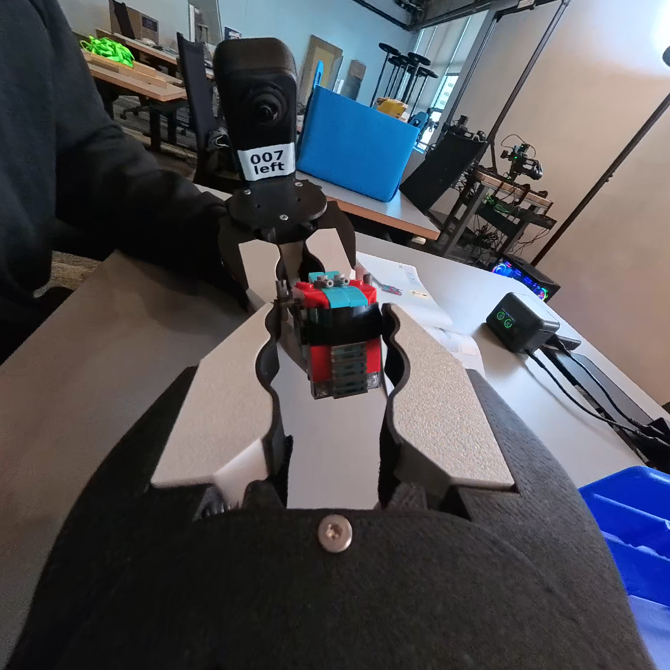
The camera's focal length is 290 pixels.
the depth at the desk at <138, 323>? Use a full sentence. The estimated depth of the desk at <138, 323> from the camera is 240 millimeters.
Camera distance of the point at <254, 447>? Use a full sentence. Looking through the camera, the point at <254, 447> is about 69 millimeters away.
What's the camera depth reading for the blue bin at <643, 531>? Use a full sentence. The distance from the camera to the blue bin at <643, 531> is 163 millimeters.
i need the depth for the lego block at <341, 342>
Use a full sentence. Judging by eye, the lego block at <341, 342> is 127 millimeters from the camera.
